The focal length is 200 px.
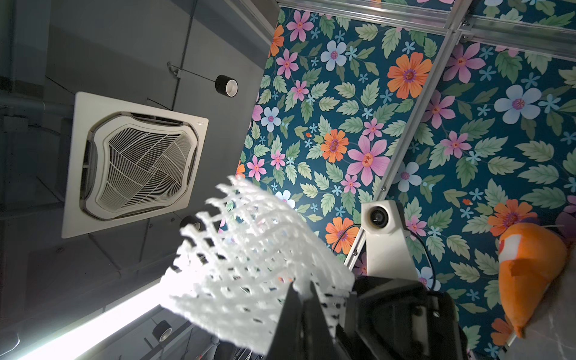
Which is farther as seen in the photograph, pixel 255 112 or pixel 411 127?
pixel 255 112

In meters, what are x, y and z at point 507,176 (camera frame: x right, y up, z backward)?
(0.567, 0.008, -0.496)

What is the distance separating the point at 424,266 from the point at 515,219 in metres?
0.250

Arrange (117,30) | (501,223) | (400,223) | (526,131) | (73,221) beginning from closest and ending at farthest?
(400,223) → (526,131) → (501,223) → (73,221) → (117,30)

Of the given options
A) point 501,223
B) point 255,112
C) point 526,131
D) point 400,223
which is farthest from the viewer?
point 255,112

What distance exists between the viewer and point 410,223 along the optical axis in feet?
1.979

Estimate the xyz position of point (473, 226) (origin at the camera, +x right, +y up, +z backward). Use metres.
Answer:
(0.513, -0.120, -0.537)

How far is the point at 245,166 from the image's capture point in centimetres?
84.2

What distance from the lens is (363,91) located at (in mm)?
618

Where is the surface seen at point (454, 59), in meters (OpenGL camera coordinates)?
(0.448, 0.301, -0.515)

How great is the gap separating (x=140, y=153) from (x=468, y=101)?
1750 mm

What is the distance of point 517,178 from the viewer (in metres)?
0.487

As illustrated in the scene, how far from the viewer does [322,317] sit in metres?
0.073

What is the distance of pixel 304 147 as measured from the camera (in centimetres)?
71.9

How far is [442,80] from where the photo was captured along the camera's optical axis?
1.745 feet

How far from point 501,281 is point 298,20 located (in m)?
0.887

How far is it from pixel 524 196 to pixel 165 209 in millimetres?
2194

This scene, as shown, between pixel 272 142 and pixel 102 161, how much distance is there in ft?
3.810

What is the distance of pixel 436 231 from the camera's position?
575mm

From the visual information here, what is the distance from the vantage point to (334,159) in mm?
678

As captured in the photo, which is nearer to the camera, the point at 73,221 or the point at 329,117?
the point at 329,117

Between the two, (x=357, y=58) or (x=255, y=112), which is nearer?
(x=357, y=58)

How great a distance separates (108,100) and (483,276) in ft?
6.043
